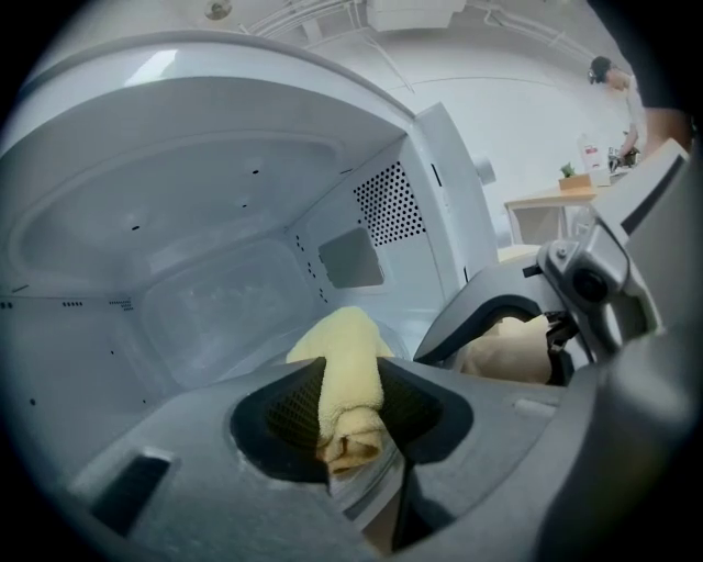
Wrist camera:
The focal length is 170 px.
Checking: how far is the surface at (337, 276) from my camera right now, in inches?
Estimated at 9 in.
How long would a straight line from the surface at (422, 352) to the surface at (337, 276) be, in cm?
About 16 cm, straight-line.
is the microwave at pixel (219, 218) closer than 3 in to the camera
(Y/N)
N
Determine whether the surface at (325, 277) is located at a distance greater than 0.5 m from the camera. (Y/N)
N
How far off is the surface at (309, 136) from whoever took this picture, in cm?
I'd estimate 8 cm.
